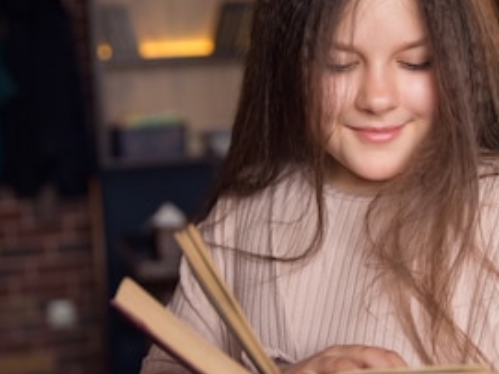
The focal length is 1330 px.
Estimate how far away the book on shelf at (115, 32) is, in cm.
501.2
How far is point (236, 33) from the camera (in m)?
5.148
